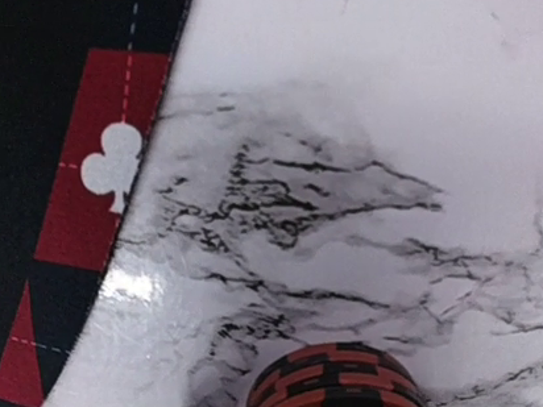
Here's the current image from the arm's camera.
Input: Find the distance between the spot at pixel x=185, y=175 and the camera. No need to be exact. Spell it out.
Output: Eight centimetres
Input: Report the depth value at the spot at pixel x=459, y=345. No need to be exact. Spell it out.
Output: Nine centimetres
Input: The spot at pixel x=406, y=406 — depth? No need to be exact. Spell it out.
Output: Seven centimetres
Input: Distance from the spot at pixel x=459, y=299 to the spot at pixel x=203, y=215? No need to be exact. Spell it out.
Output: Five centimetres
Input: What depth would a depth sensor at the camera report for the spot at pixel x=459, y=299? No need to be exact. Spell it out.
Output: Nine centimetres
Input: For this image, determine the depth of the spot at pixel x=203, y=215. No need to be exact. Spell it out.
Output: Eight centimetres
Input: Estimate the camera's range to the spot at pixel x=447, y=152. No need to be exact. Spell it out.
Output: Eight centimetres
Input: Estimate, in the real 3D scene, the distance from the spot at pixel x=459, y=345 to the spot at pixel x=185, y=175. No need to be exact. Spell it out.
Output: Seven centimetres
